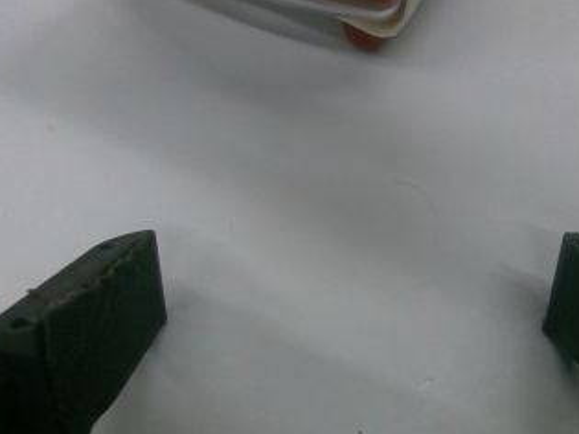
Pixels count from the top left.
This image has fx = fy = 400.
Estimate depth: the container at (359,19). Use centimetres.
11.4 centimetres
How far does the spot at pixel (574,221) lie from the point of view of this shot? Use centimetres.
10.5 centimetres
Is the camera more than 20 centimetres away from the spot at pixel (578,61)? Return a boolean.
False
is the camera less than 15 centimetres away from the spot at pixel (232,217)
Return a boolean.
True
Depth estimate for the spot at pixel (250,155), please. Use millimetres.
120 millimetres
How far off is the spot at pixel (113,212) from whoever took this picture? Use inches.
4.5 inches
